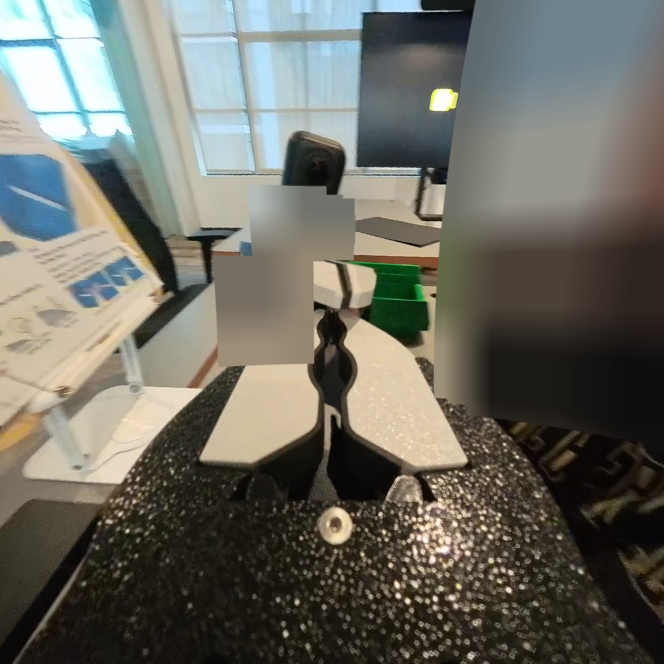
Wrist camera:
the dark screen at (x=406, y=90) distance from lens (meters): 2.18
point (x=156, y=545) distance from viewpoint (meters): 0.05
nearer of point (x=146, y=310) and point (x=203, y=98): point (x=146, y=310)
